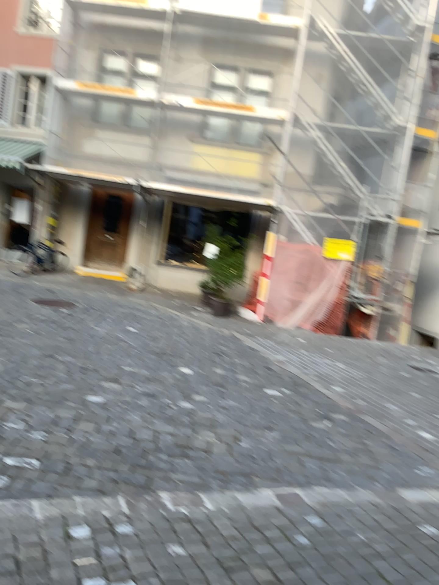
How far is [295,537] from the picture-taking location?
2.59 m

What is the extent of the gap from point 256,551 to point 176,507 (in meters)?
0.51

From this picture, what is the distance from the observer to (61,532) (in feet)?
7.47

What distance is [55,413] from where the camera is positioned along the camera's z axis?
366 cm

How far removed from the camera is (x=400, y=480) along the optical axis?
11.7 feet

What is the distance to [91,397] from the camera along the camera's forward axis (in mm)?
4117

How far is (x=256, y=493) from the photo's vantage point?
2992mm

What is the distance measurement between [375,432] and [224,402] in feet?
4.73

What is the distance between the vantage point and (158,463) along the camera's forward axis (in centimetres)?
316

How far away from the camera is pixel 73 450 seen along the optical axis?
10.3 ft

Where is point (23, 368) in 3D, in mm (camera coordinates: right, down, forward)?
(-1841, 770, 4559)

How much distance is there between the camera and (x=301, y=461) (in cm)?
362

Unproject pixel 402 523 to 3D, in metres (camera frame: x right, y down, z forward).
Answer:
(1.10, 1.43, 2.91)

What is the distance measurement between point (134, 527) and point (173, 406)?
1.89m

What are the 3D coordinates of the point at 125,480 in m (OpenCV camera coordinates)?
(-0.55, 1.15, 2.88)
